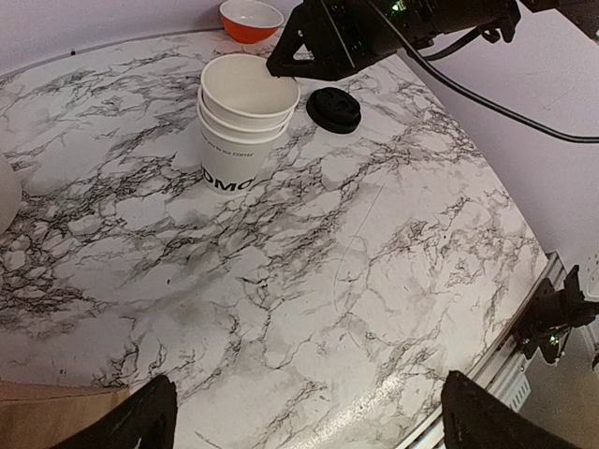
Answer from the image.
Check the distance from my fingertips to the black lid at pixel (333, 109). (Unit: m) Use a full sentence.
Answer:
The gap between the jaw tips and the black lid at pixel (333, 109) is about 0.430 meters.
